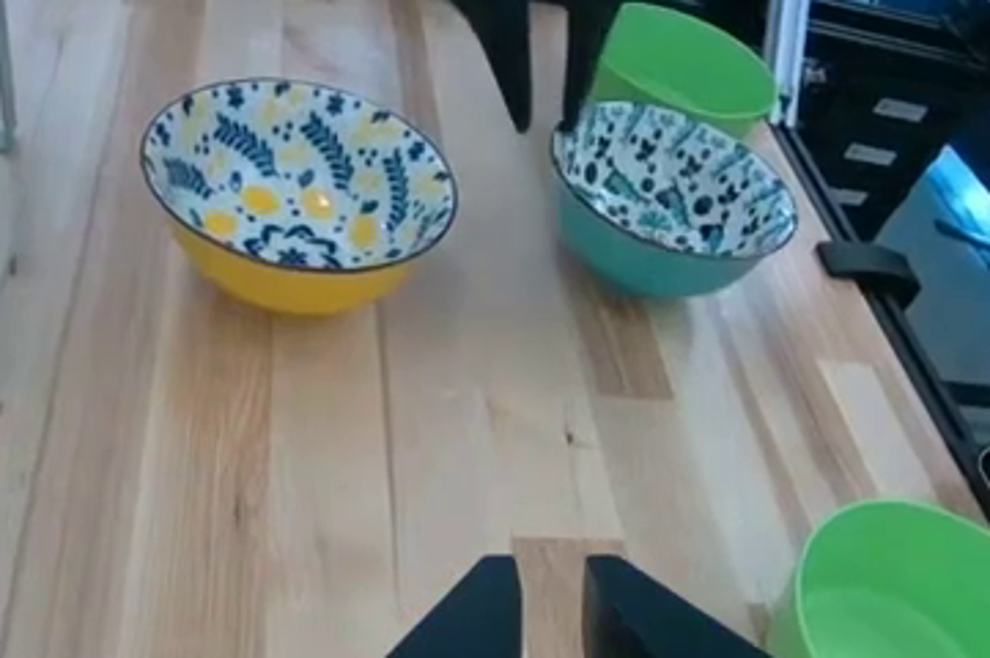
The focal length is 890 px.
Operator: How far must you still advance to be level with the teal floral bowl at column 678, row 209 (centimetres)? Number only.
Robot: 38.1
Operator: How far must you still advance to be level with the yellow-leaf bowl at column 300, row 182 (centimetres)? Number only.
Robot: 31.7
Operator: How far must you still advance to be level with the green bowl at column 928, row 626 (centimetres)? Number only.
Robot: 20.4
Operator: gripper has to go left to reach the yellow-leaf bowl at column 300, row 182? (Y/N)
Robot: Y.
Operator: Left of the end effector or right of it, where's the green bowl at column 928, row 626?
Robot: right
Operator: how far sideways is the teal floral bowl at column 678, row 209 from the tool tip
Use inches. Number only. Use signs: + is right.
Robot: +3.7
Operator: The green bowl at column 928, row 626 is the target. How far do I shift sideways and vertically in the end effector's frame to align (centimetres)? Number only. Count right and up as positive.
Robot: (+16.6, -12.7)
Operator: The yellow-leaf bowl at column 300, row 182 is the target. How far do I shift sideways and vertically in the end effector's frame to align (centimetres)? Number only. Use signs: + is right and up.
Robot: (-9.0, +3.2)
